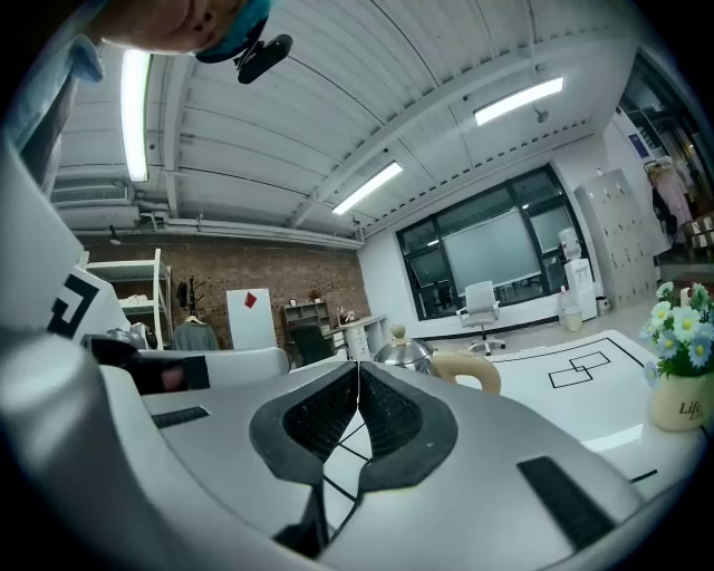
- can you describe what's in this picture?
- a fisheye view from a gripper over a white table with a kettle and a pot of flowers, in an office-like room with a brick wall, a big window and part of a person at the top left.
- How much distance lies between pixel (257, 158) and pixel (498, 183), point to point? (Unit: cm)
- 385 cm
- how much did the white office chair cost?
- can't tell from the photo
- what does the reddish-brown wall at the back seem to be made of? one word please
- brick
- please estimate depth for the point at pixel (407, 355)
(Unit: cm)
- 22 cm
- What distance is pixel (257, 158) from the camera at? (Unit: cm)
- 151 cm
